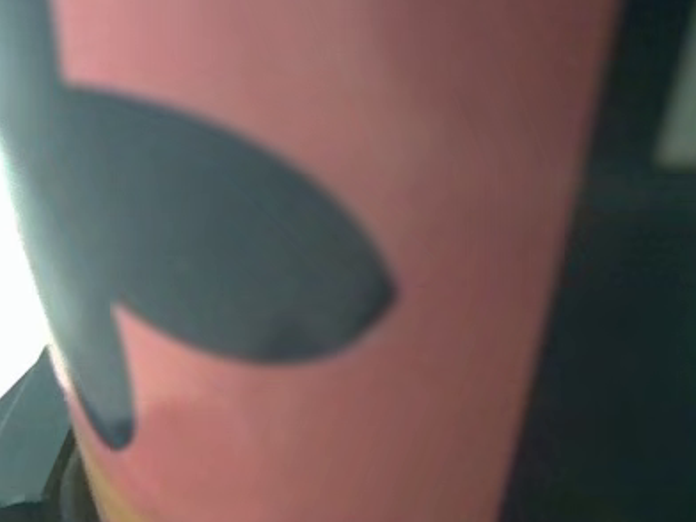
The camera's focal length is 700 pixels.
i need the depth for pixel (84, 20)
4 cm.
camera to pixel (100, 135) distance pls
5 cm.
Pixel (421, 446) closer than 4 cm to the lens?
No.
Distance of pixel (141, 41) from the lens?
4 cm.
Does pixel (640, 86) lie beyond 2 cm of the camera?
Yes.
